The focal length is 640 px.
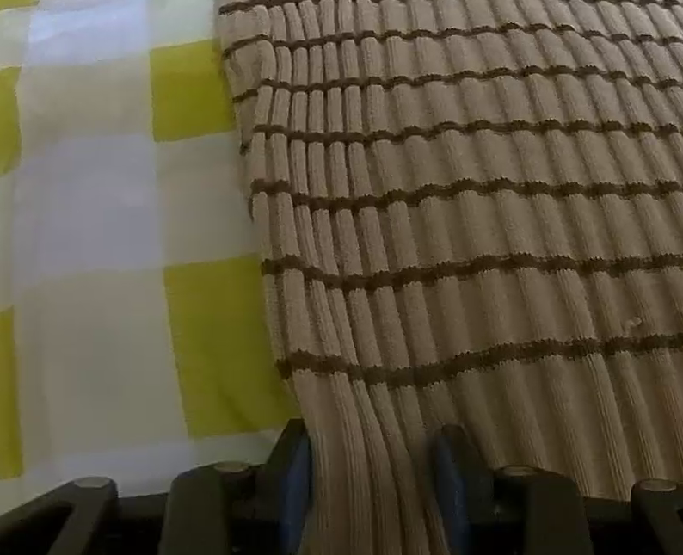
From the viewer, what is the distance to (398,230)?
194mm

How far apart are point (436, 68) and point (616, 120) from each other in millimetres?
70

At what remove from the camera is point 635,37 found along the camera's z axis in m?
0.244

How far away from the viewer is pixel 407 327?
178 mm

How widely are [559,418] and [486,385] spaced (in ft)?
0.072

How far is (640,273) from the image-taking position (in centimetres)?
18.4

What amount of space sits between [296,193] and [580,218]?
9.1 cm

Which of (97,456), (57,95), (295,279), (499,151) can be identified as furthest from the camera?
(57,95)

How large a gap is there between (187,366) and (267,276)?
35 millimetres

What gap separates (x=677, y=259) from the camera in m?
0.186

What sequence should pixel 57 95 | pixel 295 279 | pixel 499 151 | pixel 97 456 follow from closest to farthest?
pixel 97 456
pixel 295 279
pixel 499 151
pixel 57 95

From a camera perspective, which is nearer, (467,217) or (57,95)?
(467,217)

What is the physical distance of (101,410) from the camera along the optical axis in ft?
0.562

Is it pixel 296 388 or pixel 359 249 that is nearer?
pixel 296 388

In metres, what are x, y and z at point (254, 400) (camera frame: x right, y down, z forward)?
(-0.024, 0.033, 0.173)

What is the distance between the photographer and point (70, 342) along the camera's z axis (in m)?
0.183

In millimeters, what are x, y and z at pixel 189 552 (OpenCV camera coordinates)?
(-19, 34, 74)

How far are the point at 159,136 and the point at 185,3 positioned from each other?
0.081 metres

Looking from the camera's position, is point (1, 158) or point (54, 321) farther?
point (1, 158)

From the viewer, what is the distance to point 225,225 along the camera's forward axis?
20.5 cm

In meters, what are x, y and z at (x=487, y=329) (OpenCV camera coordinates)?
(0.041, 0.014, 0.177)

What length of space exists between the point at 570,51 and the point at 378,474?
182mm

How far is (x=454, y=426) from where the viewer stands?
15.1 cm
